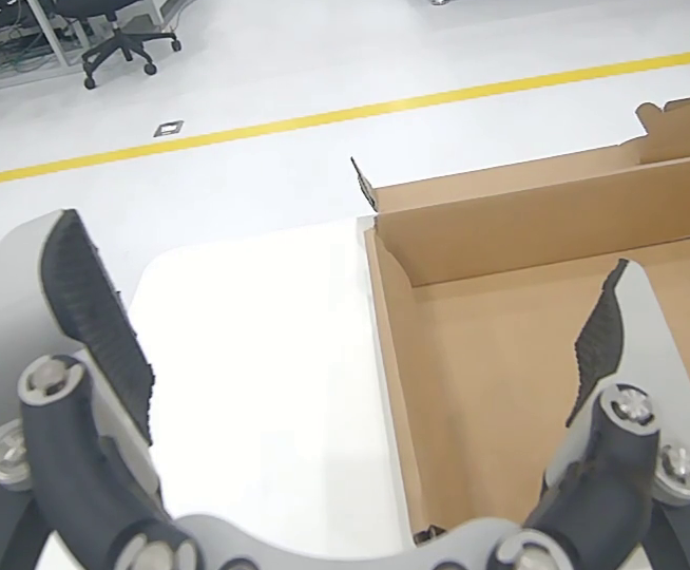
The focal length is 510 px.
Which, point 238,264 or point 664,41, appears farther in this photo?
point 664,41

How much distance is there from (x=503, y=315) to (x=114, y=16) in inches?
132.70

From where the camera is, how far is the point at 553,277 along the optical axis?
0.39m

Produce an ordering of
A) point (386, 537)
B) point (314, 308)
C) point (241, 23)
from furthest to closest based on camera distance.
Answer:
point (241, 23), point (314, 308), point (386, 537)

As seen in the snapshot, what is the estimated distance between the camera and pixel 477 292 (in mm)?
396

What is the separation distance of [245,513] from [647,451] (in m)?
0.29

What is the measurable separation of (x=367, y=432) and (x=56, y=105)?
311.7 cm

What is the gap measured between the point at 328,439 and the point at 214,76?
269.9cm

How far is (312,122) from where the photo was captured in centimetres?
211.0

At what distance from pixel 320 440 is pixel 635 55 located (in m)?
2.40

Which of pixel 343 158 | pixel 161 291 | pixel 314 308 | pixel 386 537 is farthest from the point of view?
pixel 343 158

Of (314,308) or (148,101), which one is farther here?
(148,101)

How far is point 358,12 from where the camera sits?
2928mm

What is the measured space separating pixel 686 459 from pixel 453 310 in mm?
303

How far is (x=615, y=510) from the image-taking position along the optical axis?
0.07m

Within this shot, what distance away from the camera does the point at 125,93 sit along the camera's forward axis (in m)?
2.69

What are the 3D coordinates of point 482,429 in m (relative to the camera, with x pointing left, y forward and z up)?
(-0.085, 0.318, -0.088)

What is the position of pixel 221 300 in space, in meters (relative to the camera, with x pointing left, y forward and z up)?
(0.109, 0.446, -0.013)

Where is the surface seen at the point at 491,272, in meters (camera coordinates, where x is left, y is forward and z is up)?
(-0.117, 0.406, 0.010)

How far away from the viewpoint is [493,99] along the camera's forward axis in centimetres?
199.4

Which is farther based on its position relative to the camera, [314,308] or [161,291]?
[161,291]

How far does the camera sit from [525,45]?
2.28 metres

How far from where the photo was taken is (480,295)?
39.4 centimetres
